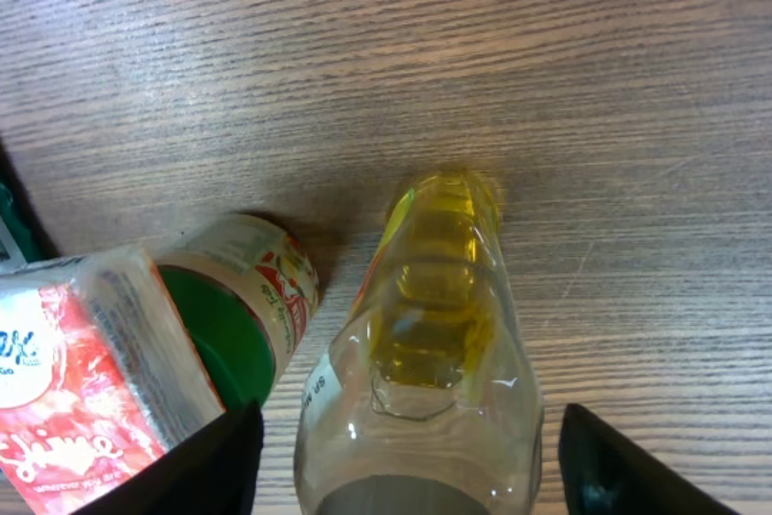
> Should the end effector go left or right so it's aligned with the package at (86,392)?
Left
